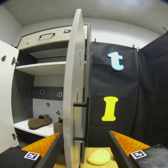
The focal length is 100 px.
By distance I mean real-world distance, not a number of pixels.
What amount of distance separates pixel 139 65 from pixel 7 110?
146.3 cm

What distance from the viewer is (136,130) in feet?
2.83

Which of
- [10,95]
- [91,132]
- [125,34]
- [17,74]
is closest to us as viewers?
[10,95]

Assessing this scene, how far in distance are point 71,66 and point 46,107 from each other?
0.68 meters

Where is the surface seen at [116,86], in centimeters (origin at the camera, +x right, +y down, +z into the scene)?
(37.2, 2.7, 100.2)

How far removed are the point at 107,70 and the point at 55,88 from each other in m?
0.63

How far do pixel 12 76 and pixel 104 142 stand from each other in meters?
1.21

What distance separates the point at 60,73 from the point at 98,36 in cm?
95.4

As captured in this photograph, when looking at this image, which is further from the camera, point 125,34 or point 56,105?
point 125,34

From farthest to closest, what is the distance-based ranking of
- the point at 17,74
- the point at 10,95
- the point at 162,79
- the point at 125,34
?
the point at 125,34
the point at 162,79
the point at 17,74
the point at 10,95

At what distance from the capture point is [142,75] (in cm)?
98.3

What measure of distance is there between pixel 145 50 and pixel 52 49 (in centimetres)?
113.0

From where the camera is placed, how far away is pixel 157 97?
2.412 feet

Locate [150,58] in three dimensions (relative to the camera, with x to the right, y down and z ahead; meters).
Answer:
(0.813, -0.380, 0.870)

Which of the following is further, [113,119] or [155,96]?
[113,119]

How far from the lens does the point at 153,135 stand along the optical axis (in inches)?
24.44

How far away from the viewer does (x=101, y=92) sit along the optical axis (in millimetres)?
998

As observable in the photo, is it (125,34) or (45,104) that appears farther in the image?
(125,34)

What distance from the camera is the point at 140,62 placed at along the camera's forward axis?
1.05 metres

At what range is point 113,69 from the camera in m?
1.04

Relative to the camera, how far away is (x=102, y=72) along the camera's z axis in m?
1.03

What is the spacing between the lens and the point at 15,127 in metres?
0.43

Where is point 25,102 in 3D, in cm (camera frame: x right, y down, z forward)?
(-48.5, 16.0, 62.7)
